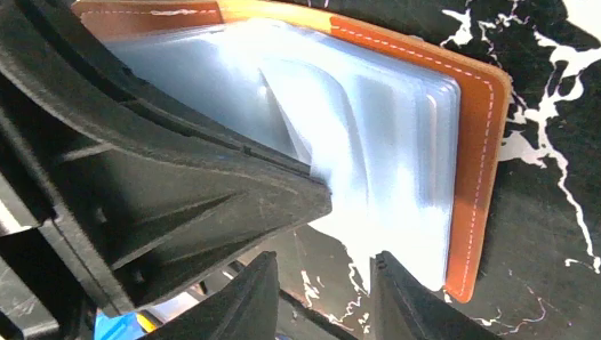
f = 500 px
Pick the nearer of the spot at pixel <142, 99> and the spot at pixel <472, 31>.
the spot at pixel <472, 31>
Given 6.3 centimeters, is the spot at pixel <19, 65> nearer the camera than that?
no
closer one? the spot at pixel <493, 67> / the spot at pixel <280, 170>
the spot at pixel <493, 67>
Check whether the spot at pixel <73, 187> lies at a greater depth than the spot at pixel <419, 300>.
yes
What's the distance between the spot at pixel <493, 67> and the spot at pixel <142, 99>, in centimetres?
about 10.3 centimeters
